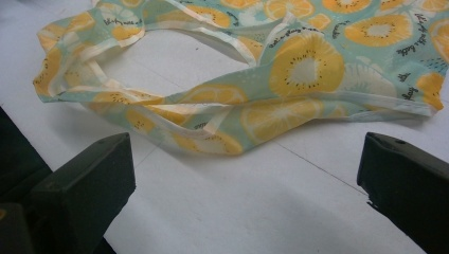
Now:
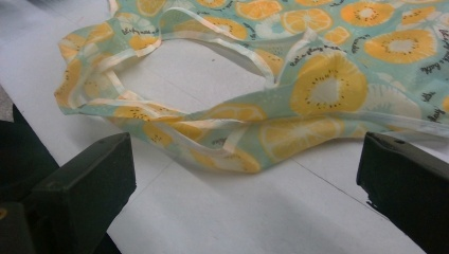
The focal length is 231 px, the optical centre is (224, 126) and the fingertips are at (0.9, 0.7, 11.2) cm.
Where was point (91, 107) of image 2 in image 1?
[71, 93]
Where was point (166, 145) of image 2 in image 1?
[149, 131]
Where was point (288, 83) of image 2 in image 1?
[266, 62]
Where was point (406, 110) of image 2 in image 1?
[381, 89]
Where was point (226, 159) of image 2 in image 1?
[207, 140]
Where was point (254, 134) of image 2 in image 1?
[236, 117]
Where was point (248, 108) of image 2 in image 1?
[228, 89]
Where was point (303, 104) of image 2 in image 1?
[282, 84]
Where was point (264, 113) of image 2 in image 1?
[244, 95]
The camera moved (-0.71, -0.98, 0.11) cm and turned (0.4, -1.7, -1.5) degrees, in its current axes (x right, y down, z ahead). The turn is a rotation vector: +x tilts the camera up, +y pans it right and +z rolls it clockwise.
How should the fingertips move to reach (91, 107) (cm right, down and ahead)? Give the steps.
In image 1: (71, 93)
Lens distortion: small
With the camera's turn undone = (71, 93) rotated by (-0.4, 1.7, 1.5) degrees = (82, 91)
Shift in y = 91 − 107 = -16 px
Pixels from centre = 91 − 126 = -35 px
Depth = (focal length × move down − pixels from centre × move ahead) / shift = (231 × (-0.98) − (-35) × 0.11) / (-16) = (-226.38 − (-3.85)) / (-16) = -222.53 / (-16) = 13.9 cm
Right of the camera = (x − centre x) × depth / focal length = (91 − 224) × 13.9 / 231 = -8.0 cm
Down from the camera = (y − centre y) × depth / focal length = (107 − 126) × 13.9 / 231 = -1.1 cm
Offset = (right, down, depth) − fingertips = (-8.0, -1.1, 13.9) − (0.9, 0.7, 11.2) = (-8.9, -1.8, 2.7) cm
Is that point where the fingertips would close? no
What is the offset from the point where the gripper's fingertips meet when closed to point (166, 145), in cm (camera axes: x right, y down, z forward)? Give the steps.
In image 1: (149, 131)
Lens distortion: small
With the camera's turn undone = (149, 131) rotated by (-0.4, 1.7, 1.5) degrees = (156, 131)
Shift in y = 131 − 145 = -14 px
Pixels from centre = 131 − 126 = 5 px
Depth = (focal length × move down − pixels from centre × move ahead) / shift = (231 × (-0.98) − 5 × 0.11) / (-14) = (-226.38 − 0.55) / (-14) = -226.93 / (-14) = 16.2 cm
Right of the camera = (x − centre x) × depth / focal length = (166 − 224) × 16.2 / 231 = -4.1 cm
Down from the camera = (y − centre y) × depth / focal length = (145 − 126) × 16.2 / 231 = 1.3 cm
Offset = (right, down, depth) − fingertips = (-4.1, 1.3, 16.2) − (0.9, 0.7, 11.2) = (-5.0, 0.6, 5.0) cm
Is that point where the fingertips would close? no
